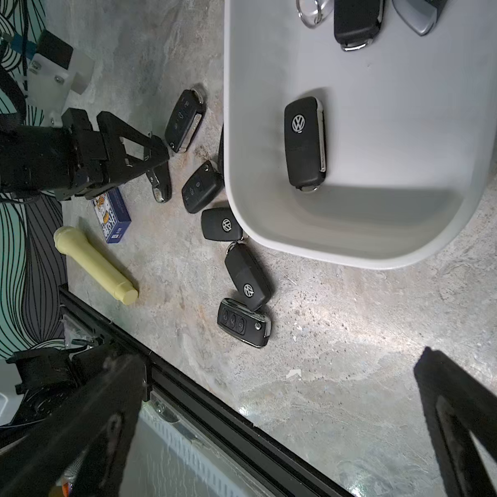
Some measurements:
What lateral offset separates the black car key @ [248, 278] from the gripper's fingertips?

left by 3.2 centimetres

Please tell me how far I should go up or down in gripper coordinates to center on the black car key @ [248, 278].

down by 6.5 centimetres

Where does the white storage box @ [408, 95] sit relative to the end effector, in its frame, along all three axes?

right by 8.8 centimetres, up by 8.8 centimetres and forward by 15.4 centimetres

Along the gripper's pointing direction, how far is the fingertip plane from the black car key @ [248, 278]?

17.5 centimetres

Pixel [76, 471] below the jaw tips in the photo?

yes

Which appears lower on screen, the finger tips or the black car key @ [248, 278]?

the finger tips

